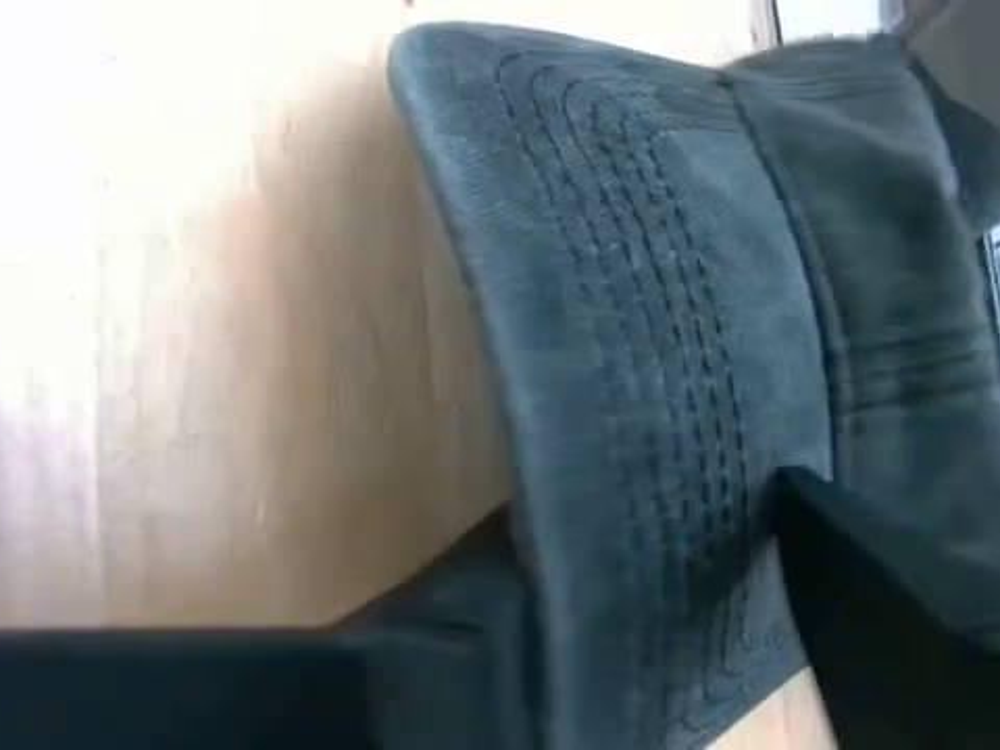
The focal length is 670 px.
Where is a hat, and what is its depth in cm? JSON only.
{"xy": [713, 240], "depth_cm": 9.6}
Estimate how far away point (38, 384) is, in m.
0.074
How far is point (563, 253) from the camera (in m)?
0.083
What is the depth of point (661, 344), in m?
0.087
